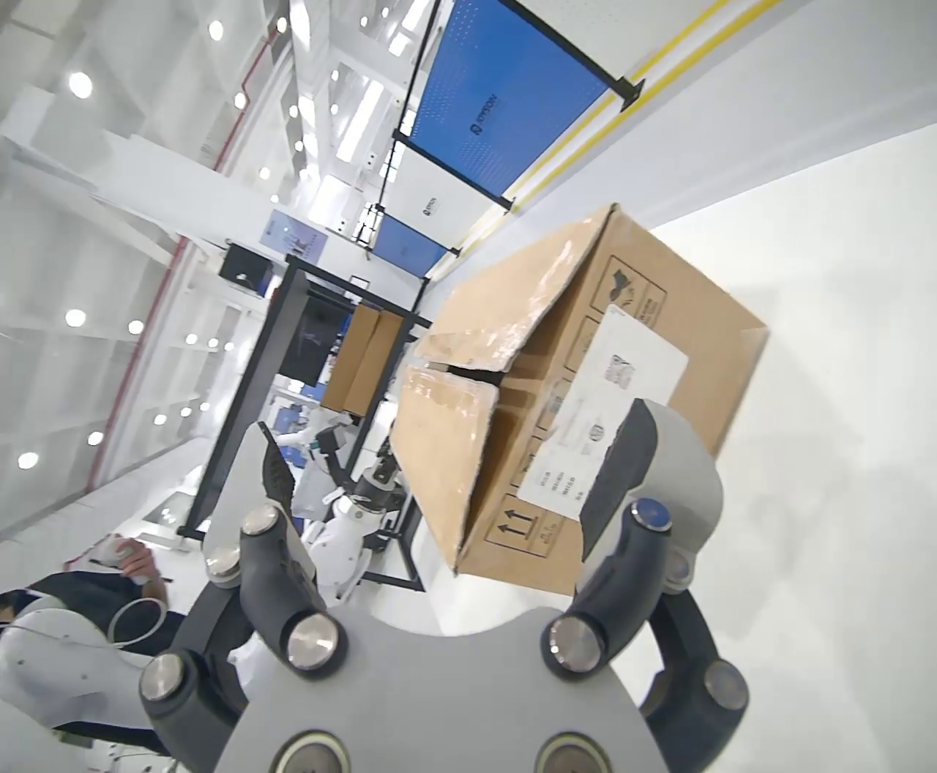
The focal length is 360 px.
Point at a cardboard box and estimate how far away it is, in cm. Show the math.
Location: (463, 441)
Edges: (427, 523), (692, 267)
Size in pixels = sqrt((692 - 427)^2 + (523 - 267)^2) = 368 px
Real size: about 25.7 cm
Distance = focal length * real size / size in pixels = 360 * 25.7 / 368 = 25.1 cm
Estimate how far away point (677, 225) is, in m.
0.375
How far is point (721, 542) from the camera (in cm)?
23.7
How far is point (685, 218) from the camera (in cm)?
36.7
